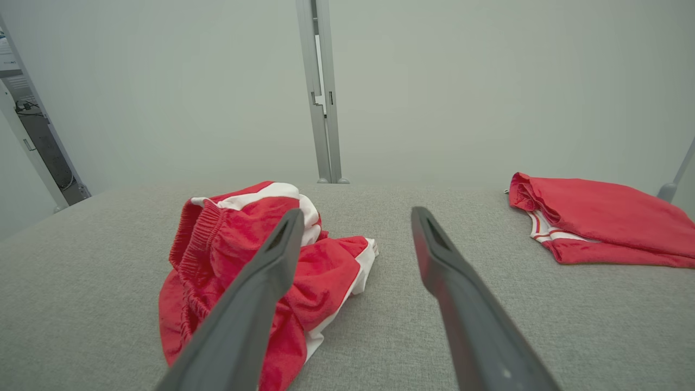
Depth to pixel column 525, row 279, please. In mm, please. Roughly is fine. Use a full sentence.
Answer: From the lens, pixel column 525, row 279 is about 267 millimetres away.
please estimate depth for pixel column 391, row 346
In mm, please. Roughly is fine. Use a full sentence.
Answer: The distance from the camera to pixel column 391, row 346 is 218 millimetres.
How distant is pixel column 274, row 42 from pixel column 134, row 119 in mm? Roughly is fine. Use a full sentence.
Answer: A straight line from pixel column 134, row 119 to pixel column 274, row 42 would be 577 millimetres long.
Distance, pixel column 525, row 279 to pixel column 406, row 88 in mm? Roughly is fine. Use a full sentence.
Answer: The vector from pixel column 525, row 279 to pixel column 406, row 88 has a length of 572 millimetres.
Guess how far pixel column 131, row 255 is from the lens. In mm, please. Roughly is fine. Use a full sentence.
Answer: The camera is separated from pixel column 131, row 255 by 344 millimetres.
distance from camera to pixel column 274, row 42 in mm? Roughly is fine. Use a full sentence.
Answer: The estimated depth of pixel column 274, row 42 from the camera is 712 millimetres.
